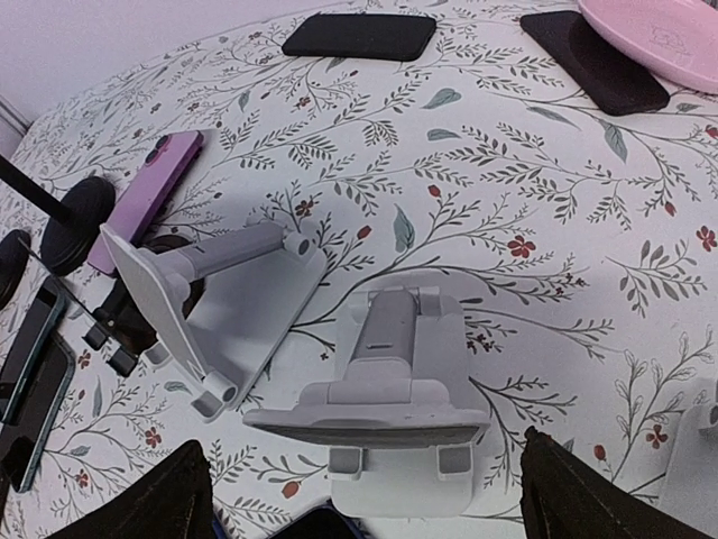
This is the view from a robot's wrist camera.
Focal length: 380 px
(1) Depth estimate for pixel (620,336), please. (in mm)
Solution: about 163 millimeters
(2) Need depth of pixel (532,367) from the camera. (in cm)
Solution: about 17.1 centimeters
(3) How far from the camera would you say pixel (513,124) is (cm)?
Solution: about 23.7 centimeters
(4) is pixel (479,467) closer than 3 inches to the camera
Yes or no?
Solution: no
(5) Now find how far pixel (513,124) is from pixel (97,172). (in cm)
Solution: about 42.6 centimeters
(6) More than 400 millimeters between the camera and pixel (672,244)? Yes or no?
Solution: no
